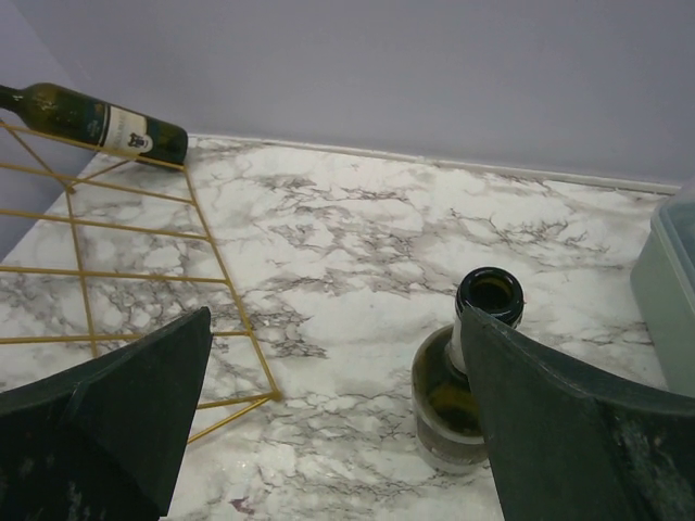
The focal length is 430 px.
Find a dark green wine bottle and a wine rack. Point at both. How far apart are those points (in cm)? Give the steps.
Dark green wine bottle: at (51, 109), depth: about 56.0 cm
Wine rack: at (71, 183), depth: about 71.5 cm
Offset in the image plane: about 10.4 cm
Depth offset = 71.5 - 56.0 = 15.5 cm
Total distance = sqrt(offset in the image plane^2 + depth offset^2) = sqrt(10.4^2 + 15.5^2) = 18.7 cm
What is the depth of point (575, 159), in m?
0.580
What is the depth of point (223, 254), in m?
0.597
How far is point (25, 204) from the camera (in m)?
0.712
